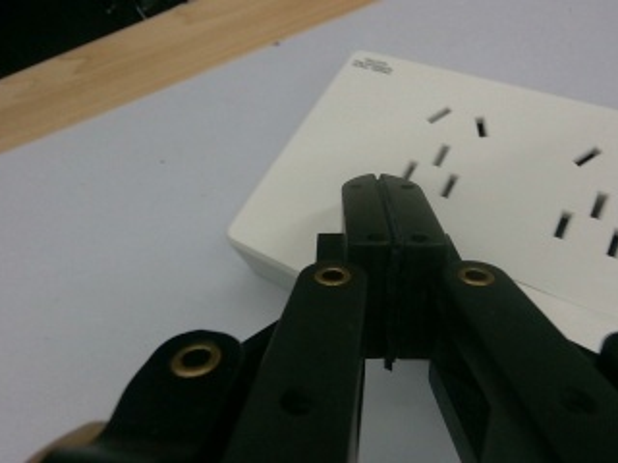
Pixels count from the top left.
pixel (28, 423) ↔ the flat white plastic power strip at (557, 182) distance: 183 millimetres
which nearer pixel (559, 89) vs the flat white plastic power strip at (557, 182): The flat white plastic power strip at (557, 182)
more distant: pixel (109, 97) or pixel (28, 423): Pixel (109, 97)
